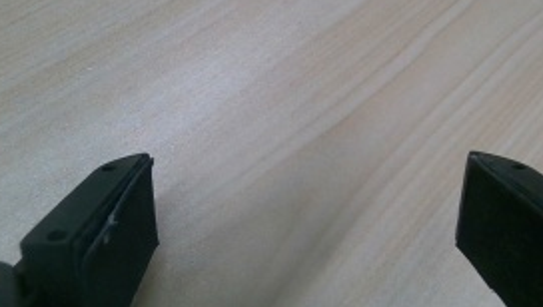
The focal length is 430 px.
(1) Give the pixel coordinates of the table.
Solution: [292, 32]
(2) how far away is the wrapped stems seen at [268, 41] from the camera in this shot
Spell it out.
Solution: wrapped stems not found
